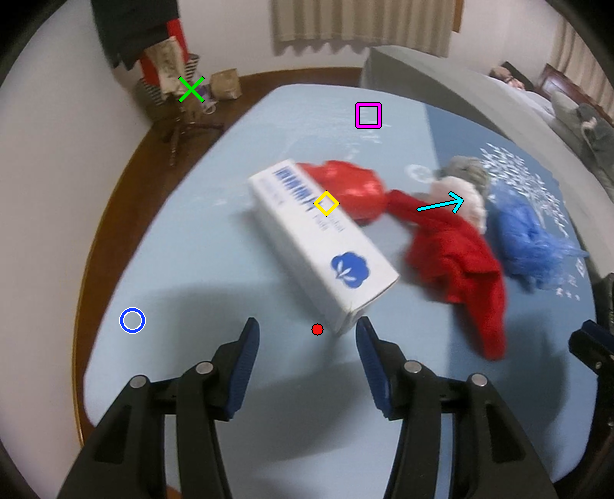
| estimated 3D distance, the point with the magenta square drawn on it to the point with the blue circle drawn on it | 37.5 centimetres |
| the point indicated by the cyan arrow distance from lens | 14.7 centimetres |
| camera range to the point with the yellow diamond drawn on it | 12.8 centimetres |
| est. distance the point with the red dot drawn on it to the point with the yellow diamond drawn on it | 8.0 centimetres |
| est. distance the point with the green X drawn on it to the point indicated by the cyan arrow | 175.3 centimetres |
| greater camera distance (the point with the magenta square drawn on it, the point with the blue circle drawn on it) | The point with the magenta square drawn on it |
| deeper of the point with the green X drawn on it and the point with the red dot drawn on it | The point with the green X drawn on it |
